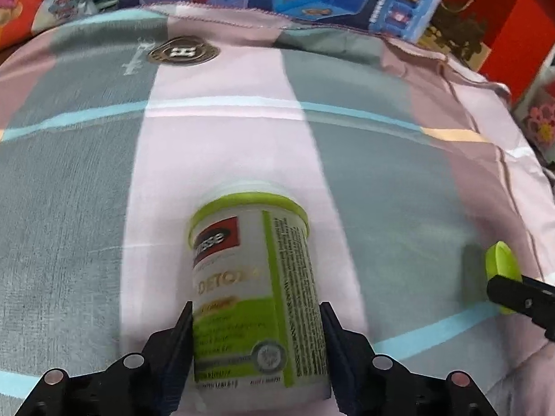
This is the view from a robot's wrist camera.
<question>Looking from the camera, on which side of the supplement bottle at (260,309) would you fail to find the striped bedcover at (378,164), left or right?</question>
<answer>left</answer>
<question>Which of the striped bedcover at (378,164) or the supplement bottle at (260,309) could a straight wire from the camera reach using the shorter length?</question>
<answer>the supplement bottle</answer>
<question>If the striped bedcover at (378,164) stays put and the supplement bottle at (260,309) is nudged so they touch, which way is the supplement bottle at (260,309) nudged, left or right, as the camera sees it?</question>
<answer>right</answer>
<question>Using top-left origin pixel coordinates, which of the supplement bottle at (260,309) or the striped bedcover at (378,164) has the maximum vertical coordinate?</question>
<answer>the supplement bottle</answer>
